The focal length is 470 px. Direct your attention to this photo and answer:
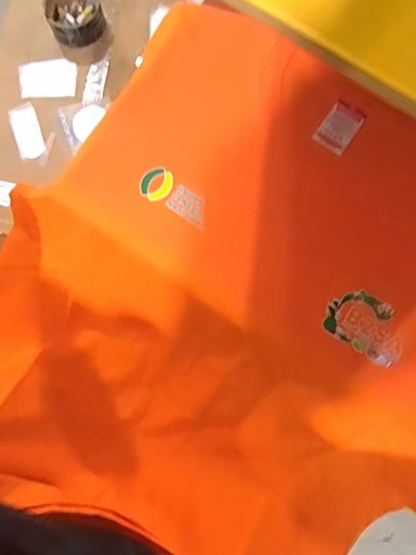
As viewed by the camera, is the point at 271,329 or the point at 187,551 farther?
the point at 187,551

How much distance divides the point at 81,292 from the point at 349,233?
258 mm

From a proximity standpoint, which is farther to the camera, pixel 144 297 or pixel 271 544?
pixel 271 544

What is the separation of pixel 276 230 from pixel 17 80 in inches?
19.81

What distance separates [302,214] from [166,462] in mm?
285

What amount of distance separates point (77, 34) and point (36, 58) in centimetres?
7.1

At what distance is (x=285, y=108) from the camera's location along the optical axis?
16.47 inches

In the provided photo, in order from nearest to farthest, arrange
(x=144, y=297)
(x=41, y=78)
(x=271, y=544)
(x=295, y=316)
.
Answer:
(x=295, y=316) < (x=144, y=297) < (x=271, y=544) < (x=41, y=78)

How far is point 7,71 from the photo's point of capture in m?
0.666

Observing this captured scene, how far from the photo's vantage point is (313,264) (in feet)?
1.289

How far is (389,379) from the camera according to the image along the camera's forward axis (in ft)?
1.270

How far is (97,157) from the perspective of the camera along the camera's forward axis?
0.400 meters

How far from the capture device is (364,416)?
391 millimetres

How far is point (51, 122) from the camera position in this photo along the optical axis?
665 mm

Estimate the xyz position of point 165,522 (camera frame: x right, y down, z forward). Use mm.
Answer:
(-41, 227, 463)

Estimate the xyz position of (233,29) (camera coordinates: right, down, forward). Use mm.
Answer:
(24, -234, 425)

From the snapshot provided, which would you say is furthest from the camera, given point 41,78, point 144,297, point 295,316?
point 41,78

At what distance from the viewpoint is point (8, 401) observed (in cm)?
46.5

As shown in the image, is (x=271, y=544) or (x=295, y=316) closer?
(x=295, y=316)

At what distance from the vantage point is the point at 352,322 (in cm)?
39.2

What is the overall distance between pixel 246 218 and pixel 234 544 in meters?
0.315

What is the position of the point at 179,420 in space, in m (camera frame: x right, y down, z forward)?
(-0.029, 0.142, 0.489)

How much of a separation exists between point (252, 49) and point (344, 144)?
0.124 m
